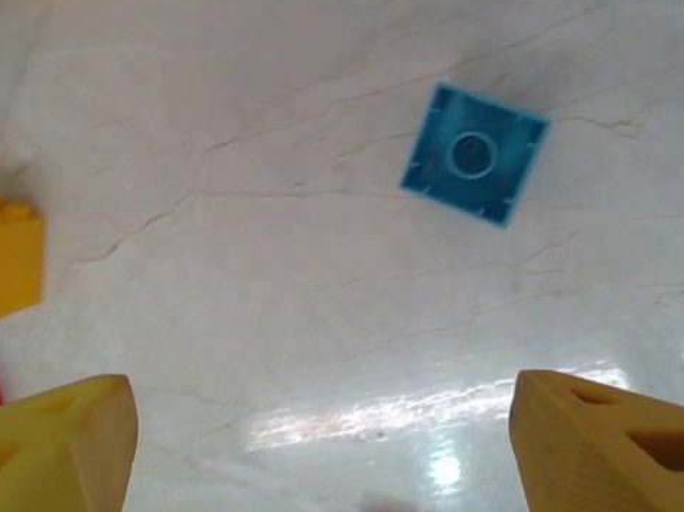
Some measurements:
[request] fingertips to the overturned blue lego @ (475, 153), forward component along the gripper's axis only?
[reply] Roughly 7.6 cm
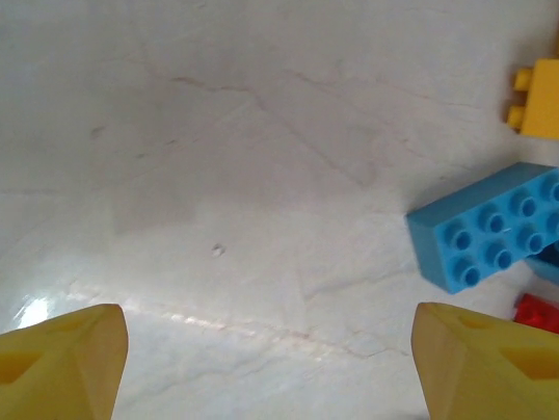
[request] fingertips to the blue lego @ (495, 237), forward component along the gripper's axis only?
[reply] Roughly 6.8 cm
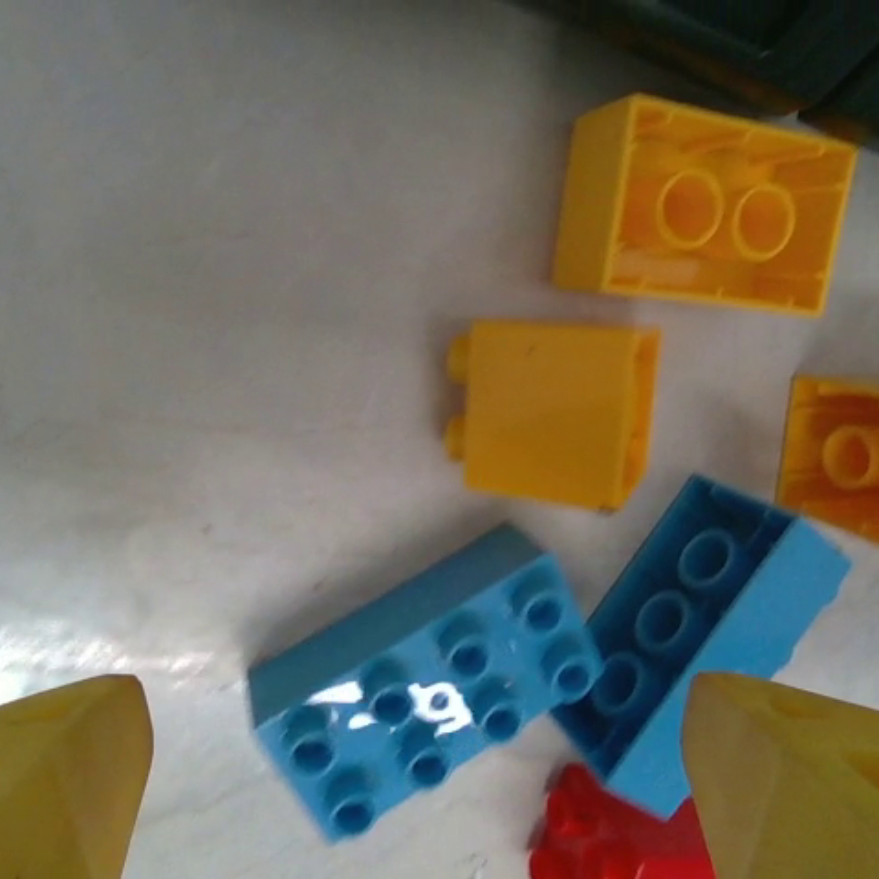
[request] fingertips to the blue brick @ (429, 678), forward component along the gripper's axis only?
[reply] Roughly 3.2 cm
